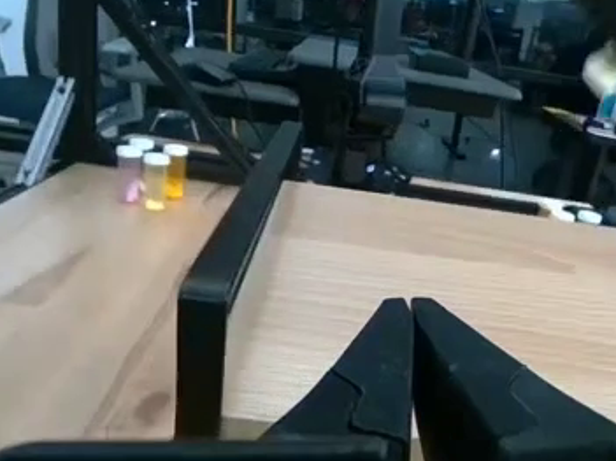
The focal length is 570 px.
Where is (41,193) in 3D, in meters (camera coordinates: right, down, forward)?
(-0.293, -0.041, 0.655)

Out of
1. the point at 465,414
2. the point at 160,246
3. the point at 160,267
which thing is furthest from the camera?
the point at 160,246

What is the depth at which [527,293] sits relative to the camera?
0.720 ft

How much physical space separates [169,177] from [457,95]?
626 mm

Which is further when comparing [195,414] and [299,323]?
[299,323]

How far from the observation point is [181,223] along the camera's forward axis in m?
0.62

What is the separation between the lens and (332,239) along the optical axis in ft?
0.81

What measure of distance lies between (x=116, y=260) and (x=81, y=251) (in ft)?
0.11

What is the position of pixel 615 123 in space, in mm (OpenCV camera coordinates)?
(1396, -487, 2449)

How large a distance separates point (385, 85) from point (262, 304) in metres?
0.56

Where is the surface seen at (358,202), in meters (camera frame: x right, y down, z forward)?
(0.027, -0.015, 0.297)

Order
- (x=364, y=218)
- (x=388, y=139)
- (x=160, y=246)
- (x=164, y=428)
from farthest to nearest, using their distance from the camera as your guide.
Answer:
(x=388, y=139) → (x=160, y=246) → (x=164, y=428) → (x=364, y=218)

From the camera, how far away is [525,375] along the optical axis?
0.07m

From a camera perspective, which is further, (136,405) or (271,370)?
(136,405)

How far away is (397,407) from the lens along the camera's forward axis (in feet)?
0.21

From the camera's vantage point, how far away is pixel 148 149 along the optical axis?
661 mm

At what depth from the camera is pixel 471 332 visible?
85 mm

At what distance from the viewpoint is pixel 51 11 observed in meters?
2.67

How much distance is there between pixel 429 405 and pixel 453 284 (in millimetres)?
141

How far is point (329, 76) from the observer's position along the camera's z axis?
106.3 centimetres

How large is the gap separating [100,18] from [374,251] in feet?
2.00

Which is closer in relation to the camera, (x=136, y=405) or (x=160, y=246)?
(x=136, y=405)

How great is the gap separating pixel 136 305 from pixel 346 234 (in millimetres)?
261
